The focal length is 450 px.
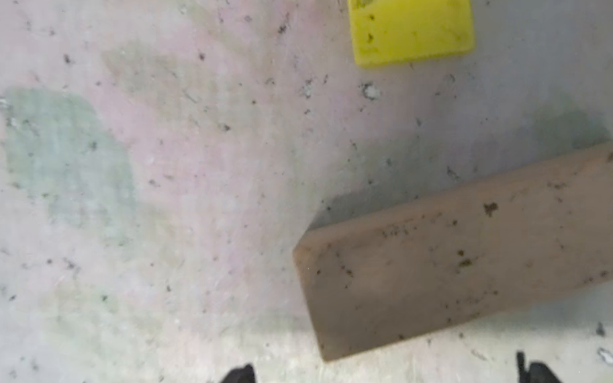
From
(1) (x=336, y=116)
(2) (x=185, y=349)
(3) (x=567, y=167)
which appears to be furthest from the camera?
(2) (x=185, y=349)

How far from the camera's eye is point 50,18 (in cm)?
13.5

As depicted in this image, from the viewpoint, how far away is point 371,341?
0.116 m

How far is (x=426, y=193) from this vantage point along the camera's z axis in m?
0.123

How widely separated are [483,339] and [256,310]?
0.065 meters

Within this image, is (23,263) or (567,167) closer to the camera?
(567,167)

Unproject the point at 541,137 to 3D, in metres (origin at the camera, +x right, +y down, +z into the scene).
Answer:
(0.064, -0.013, 0.114)

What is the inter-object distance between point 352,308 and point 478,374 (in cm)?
4.6

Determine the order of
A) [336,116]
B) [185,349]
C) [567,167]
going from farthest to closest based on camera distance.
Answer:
[185,349] → [336,116] → [567,167]

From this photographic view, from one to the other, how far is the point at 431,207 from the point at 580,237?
36mm

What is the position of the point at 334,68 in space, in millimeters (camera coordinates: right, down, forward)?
(8, -32, 122)

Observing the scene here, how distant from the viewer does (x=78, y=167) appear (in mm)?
141

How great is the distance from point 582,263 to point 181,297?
0.357 feet

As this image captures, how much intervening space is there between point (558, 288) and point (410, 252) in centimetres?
3.7

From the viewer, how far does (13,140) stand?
0.143 m

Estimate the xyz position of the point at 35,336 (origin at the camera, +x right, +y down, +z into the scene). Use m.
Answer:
(-0.077, 0.038, 0.153)

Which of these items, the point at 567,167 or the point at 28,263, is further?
the point at 28,263

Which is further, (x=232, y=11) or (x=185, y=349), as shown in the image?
(x=185, y=349)

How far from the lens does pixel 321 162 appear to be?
12.7 centimetres

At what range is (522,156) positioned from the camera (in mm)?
116

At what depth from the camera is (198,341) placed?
0.144m

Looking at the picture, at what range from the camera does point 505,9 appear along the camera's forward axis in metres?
0.109

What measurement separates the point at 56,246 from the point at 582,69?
6.12 inches
